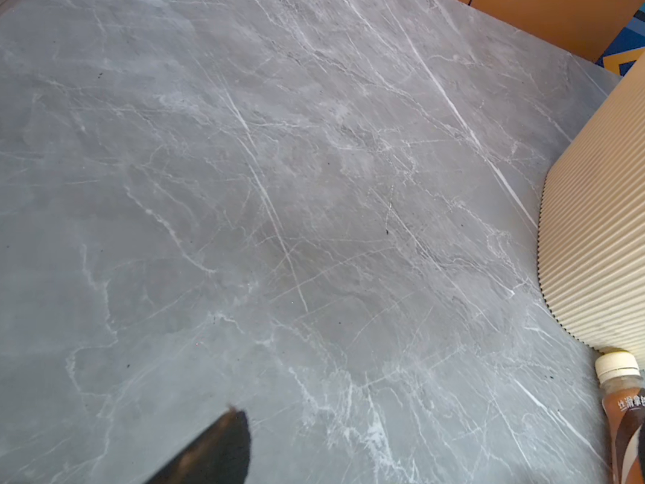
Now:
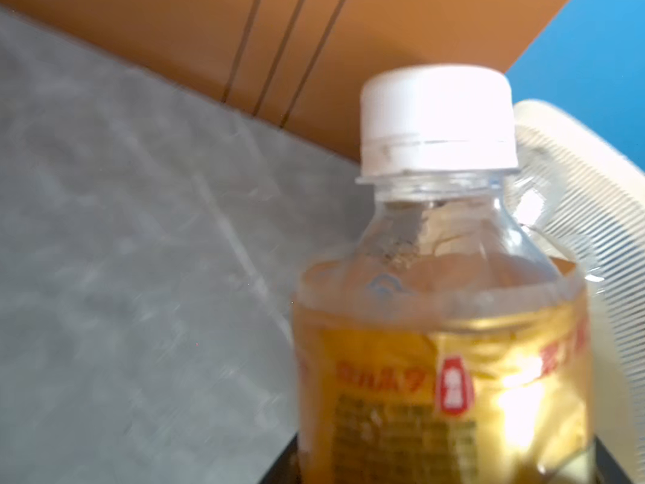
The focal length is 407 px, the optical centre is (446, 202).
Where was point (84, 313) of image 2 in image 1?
[342, 138]
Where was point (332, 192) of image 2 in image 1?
[524, 63]
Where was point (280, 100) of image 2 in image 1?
out of view
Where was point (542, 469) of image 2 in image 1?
moved
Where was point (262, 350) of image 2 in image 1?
[483, 190]
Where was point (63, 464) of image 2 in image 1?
[345, 249]
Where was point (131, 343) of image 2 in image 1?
[379, 166]
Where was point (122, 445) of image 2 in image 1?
[385, 244]
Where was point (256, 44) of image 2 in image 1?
out of view
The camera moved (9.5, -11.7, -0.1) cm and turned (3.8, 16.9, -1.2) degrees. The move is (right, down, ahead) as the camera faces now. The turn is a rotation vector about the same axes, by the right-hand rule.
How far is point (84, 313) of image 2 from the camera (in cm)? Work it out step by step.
Match in image 1: (342, 138)
Lens distortion: small, but non-square pixels can throw off triangulation
Depth by eye: about 32.5 cm
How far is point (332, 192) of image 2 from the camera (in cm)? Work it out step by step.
Match in image 1: (524, 63)
Lens distortion: small, but non-square pixels can throw off triangulation
Depth by eye: about 53.6 cm
